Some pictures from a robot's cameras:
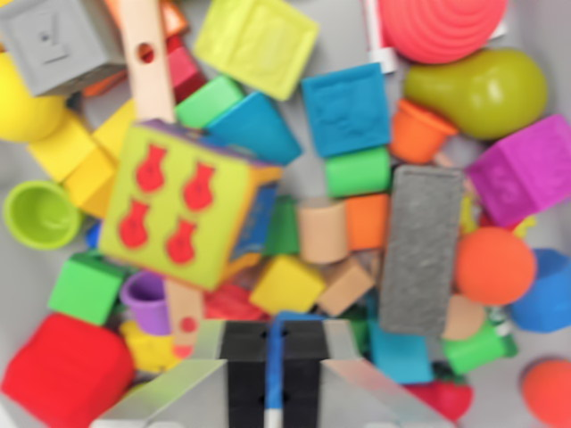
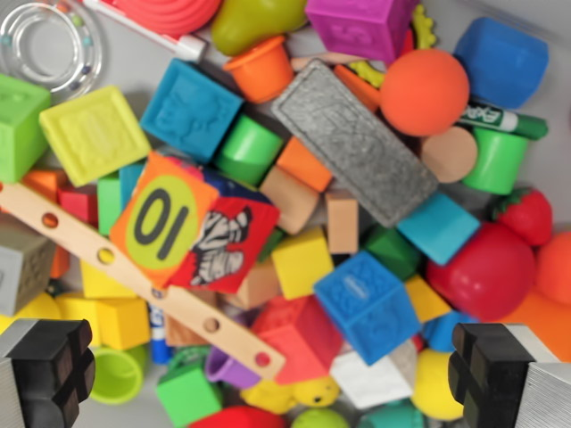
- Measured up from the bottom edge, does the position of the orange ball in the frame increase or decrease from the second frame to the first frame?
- decrease
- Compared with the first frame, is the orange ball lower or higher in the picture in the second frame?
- higher
